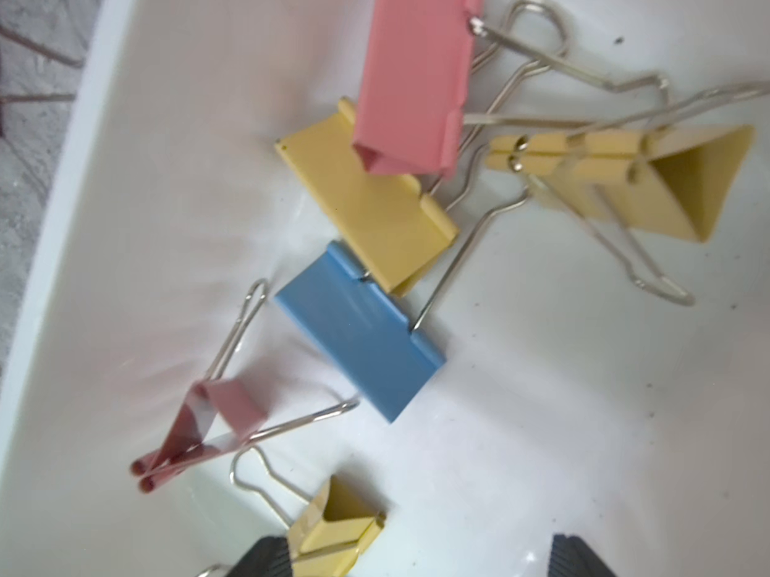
In this photo, is the blue clip at [333, 302] on the right or the left side of the gripper? Left
What is the camera-frame offset (left/right, up/down, forward/back) of the blue clip at [333, 302] relative to the yellow clip at [395, 227]? Left by 0.8 in; down by 0.7 in; forward by 0.7 in
